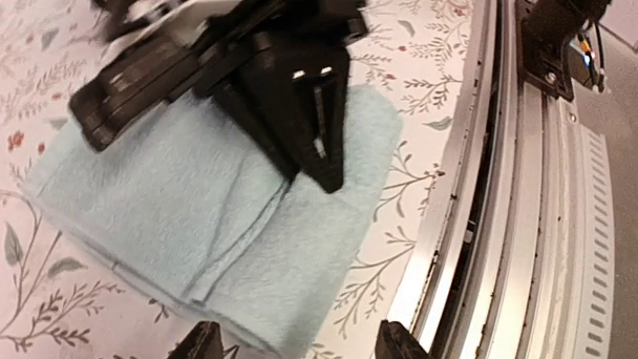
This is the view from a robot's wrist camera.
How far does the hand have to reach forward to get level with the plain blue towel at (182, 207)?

about 103 mm

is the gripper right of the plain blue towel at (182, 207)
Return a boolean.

true

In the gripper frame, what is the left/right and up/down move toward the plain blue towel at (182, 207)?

68 mm to the left, 23 mm down

